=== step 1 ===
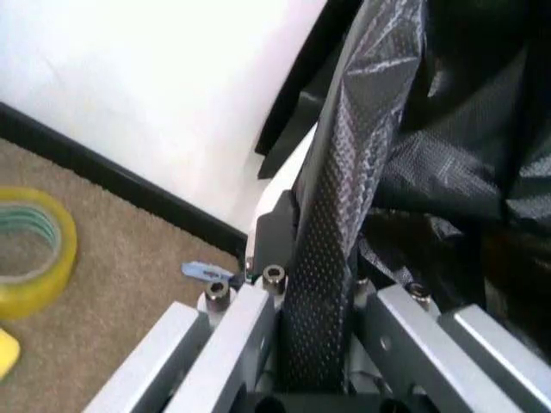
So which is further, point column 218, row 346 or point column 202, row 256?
point column 202, row 256
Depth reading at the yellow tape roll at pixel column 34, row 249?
38.0 centimetres
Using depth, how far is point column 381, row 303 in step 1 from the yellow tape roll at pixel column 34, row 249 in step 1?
46.9 centimetres
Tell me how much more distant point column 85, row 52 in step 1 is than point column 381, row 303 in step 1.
27.4 centimetres
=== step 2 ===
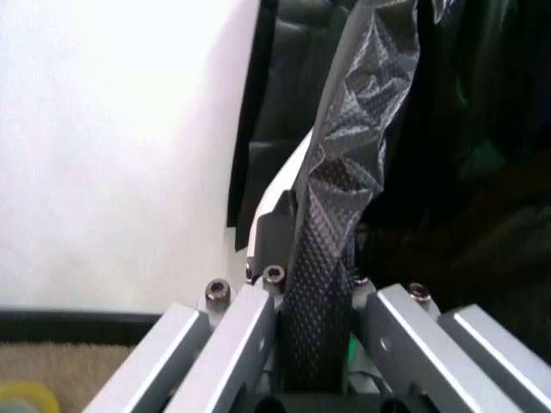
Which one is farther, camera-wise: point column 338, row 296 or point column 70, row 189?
point column 70, row 189
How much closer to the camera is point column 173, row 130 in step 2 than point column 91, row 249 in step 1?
7.4 centimetres
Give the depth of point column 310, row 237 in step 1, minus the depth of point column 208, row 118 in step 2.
-26.9 centimetres
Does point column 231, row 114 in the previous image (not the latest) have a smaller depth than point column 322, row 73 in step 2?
no
